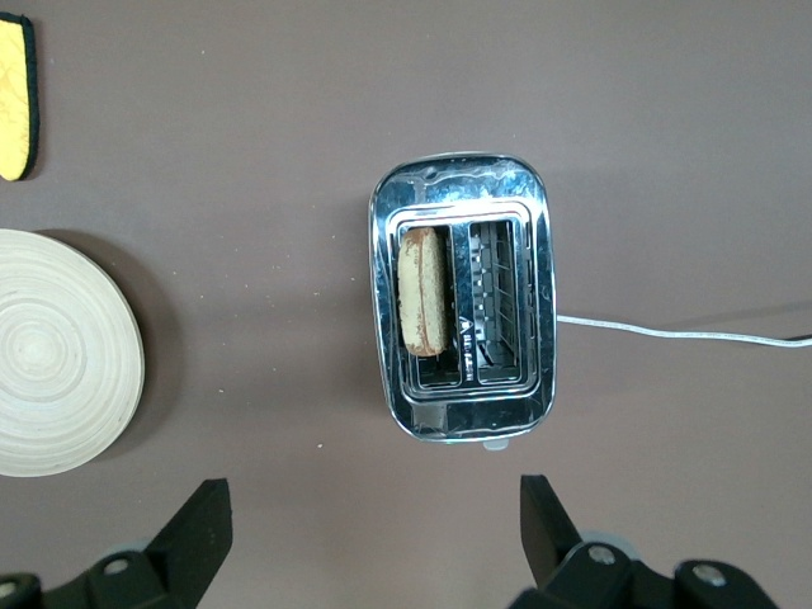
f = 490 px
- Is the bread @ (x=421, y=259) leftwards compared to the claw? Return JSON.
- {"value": false}
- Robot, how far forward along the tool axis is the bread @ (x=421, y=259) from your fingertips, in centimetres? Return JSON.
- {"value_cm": 23.8}
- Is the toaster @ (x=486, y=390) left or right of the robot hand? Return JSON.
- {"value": "right"}
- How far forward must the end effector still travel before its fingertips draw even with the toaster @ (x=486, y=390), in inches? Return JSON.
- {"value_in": 10.2}
